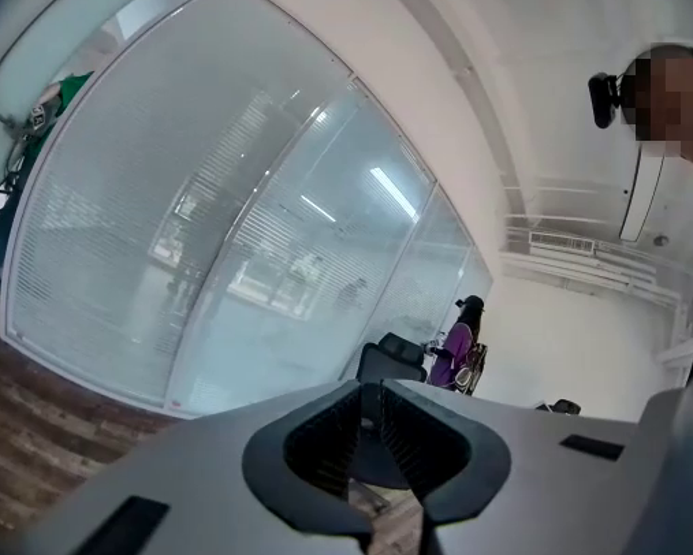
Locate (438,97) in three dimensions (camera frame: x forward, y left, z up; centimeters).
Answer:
(129.6, -72.3, 151.1)

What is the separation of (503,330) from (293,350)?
2851 millimetres

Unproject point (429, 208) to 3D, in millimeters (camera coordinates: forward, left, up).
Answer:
(1503, -651, 552)

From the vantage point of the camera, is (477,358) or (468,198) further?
(468,198)

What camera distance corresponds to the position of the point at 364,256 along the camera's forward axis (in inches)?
50.19

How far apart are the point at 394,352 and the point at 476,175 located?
6.388ft

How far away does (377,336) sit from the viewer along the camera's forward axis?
58.77 inches

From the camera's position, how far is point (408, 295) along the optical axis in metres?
1.573

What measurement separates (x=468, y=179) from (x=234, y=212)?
6.582ft

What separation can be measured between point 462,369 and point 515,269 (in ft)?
7.714

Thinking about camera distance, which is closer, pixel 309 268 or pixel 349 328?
pixel 309 268

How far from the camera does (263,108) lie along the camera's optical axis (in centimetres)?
79.4

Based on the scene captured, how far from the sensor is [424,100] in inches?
48.55

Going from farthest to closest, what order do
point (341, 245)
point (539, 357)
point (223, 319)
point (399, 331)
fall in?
point (539, 357), point (399, 331), point (341, 245), point (223, 319)

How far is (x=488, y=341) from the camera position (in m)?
2.470

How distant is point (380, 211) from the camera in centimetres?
126.6

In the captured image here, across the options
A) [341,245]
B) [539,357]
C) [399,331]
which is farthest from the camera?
[539,357]

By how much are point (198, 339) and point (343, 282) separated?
0.831 meters

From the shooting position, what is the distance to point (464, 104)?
4.858ft

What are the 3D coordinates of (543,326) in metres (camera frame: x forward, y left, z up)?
(2.061, -2.673, -0.666)

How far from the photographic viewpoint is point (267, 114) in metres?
0.811

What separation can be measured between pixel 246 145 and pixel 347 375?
1512 millimetres
